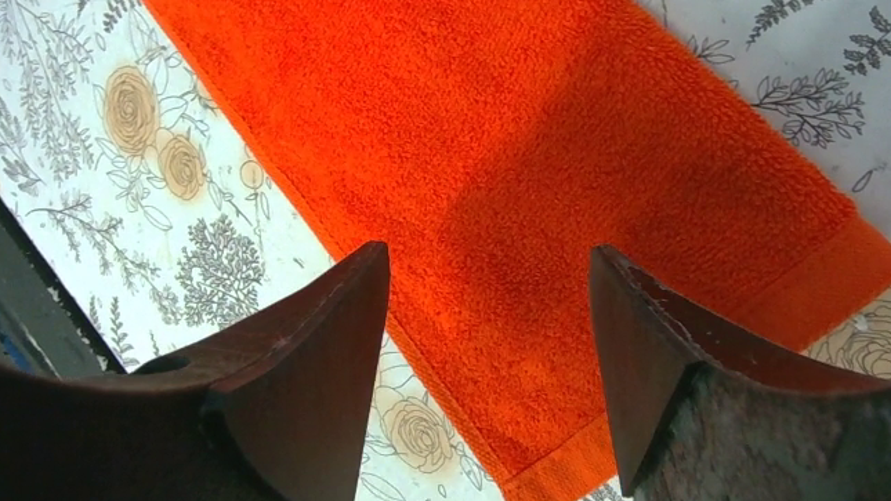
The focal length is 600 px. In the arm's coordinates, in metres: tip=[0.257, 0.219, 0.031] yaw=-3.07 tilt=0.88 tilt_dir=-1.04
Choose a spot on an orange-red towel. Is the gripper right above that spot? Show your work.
Orange-red towel: pixel (482, 122)
Going straight down, the gripper lands at: (530, 234)
Gap right in the picture ≈ -0.016 m
Gap up in the picture ≈ 0.032 m
Picture right, in the arm's axes = (cos(yaw), sin(yaw)) = (cos(-3.07), sin(-3.07)) = (-0.997, -0.072)
Picture up, in the arm's axes = (-sin(yaw), cos(yaw)) = (0.072, -0.997)
Move = gap right × picture right + gap up × picture up = -0.016 × (-0.997, -0.072) + 0.032 × (0.072, -0.997) = (0.018, -0.031) m
Goal = tip + move = (0.257, 0.219) + (0.018, -0.031) = (0.275, 0.188) m
Distance to move = √(0.018² + (-0.031)²) = 0.036 m
Lined up (within 0.02 m)? 0.036 ≥ 0.02, so no
